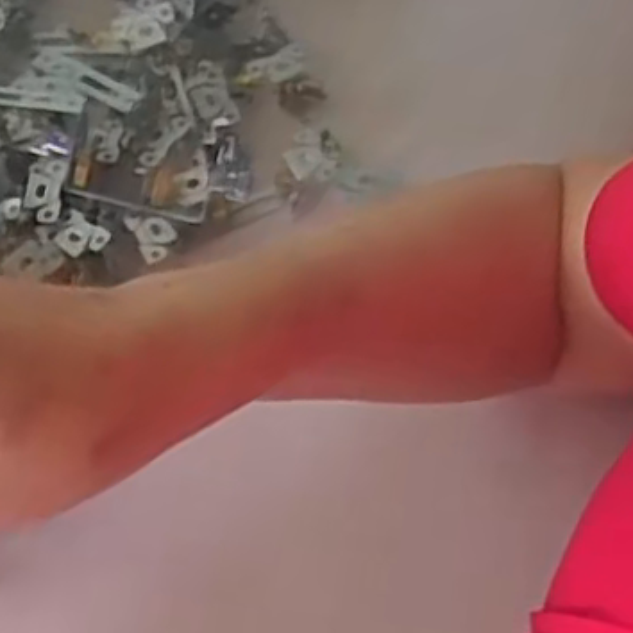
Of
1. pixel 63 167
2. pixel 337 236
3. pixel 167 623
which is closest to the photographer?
pixel 337 236

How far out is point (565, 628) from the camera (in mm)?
347

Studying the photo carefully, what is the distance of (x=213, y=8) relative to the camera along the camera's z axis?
57.6 centimetres

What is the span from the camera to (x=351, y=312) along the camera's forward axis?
358mm

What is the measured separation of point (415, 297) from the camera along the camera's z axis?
0.378 metres

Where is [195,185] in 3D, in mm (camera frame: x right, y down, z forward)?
(-62, -67, 532)

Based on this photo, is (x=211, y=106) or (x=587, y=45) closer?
(x=211, y=106)

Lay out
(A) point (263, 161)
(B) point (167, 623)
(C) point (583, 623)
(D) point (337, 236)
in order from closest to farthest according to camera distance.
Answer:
(C) point (583, 623)
(D) point (337, 236)
(B) point (167, 623)
(A) point (263, 161)

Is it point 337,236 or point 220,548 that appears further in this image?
point 220,548

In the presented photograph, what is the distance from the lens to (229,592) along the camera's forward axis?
0.476 m

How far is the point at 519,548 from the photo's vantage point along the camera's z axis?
1.583ft

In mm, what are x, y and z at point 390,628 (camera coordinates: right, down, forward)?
(32, 135, 479)

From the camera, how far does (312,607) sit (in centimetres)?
47.9

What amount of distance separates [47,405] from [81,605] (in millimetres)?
221

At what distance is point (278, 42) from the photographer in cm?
57.9

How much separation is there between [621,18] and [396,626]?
378 millimetres

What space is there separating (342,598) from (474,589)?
0.192ft

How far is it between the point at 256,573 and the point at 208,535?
0.027 metres

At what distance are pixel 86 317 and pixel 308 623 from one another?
0.235m

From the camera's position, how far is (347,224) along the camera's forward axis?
382 mm

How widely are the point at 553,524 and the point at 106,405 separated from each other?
268mm

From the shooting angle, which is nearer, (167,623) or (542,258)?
(542,258)

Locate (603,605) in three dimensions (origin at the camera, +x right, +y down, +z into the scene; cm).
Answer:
(8.8, 8.7, 33.7)
